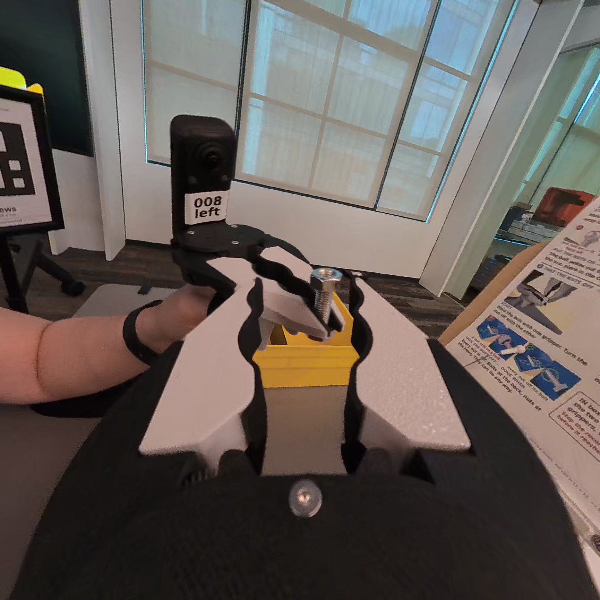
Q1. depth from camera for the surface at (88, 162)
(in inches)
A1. Looks like 84.3 inches.

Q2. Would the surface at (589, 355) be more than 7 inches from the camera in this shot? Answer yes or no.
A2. yes

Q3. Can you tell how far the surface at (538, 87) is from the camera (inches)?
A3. Roughly 94.2 inches from the viewpoint.

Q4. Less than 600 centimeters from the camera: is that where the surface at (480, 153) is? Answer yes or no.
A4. yes

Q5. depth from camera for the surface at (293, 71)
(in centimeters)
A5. Maybe 240.3 centimeters.

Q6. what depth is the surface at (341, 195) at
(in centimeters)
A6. Estimated at 298.0 centimeters.

